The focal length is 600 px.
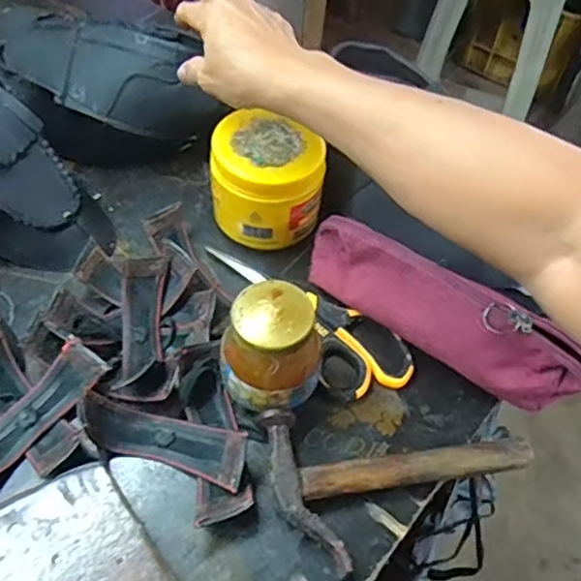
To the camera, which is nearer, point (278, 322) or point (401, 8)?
point (278, 322)

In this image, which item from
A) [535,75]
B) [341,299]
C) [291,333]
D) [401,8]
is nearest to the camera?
[291,333]

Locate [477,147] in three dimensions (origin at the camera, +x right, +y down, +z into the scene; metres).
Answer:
(0.106, -0.081, 0.341)

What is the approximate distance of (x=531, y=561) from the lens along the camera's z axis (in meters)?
1.09

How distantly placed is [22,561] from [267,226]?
0.30 meters

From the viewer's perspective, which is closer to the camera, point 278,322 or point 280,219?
point 278,322

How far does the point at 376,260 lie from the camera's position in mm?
470

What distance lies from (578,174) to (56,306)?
0.37m

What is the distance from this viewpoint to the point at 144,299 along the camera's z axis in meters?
0.48

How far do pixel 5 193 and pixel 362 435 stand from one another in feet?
1.11

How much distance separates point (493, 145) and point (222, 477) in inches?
10.42

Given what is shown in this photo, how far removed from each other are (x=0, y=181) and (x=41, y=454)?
219 millimetres

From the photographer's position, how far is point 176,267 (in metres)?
0.48

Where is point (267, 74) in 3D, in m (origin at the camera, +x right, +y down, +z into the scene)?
(-0.015, -0.145, 0.402)

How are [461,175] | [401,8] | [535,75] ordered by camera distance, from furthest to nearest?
[401,8] > [535,75] > [461,175]

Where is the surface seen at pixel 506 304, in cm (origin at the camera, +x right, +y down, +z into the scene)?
(15.4, 1.0, 42.9)

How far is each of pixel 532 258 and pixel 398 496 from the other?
190 mm

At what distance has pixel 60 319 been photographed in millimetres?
458

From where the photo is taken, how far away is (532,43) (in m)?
1.50

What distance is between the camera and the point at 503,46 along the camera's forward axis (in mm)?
1963

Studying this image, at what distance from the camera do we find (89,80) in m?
0.54

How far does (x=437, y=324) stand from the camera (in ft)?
1.48

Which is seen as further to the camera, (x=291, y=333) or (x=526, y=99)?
(x=526, y=99)
